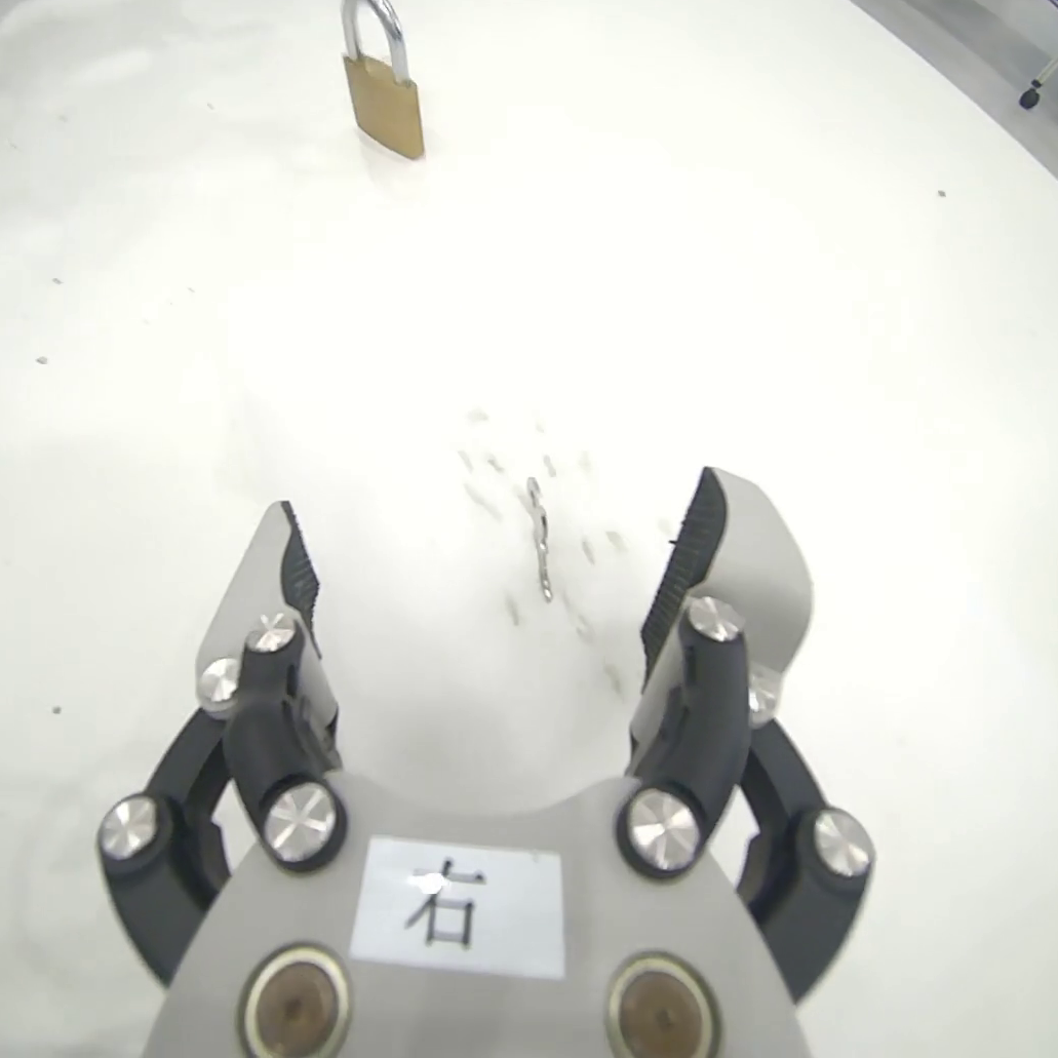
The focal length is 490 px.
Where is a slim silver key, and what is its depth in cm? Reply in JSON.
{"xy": [533, 487], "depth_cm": 15.8}
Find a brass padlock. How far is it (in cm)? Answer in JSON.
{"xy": [387, 108], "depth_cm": 21.3}
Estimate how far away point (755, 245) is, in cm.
20.2
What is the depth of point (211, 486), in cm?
16.2
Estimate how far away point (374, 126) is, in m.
0.225
